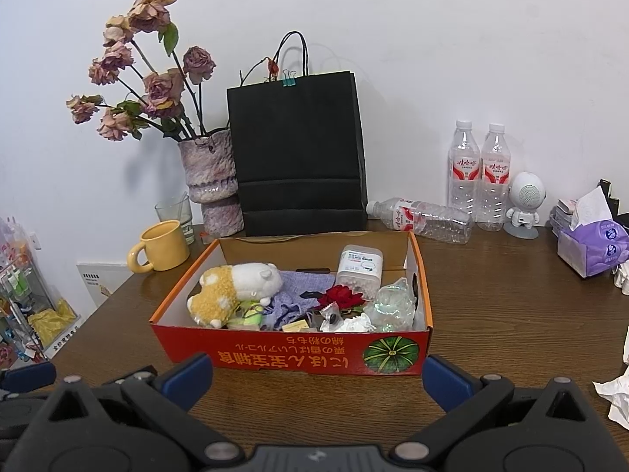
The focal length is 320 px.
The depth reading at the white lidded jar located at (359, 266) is 46 centimeters.
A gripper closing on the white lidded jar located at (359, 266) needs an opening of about 6 centimeters.
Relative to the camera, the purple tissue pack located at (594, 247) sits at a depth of 40 centimeters.
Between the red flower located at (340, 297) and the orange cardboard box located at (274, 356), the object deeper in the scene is the red flower.
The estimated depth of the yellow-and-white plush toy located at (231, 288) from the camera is 43 centimeters.
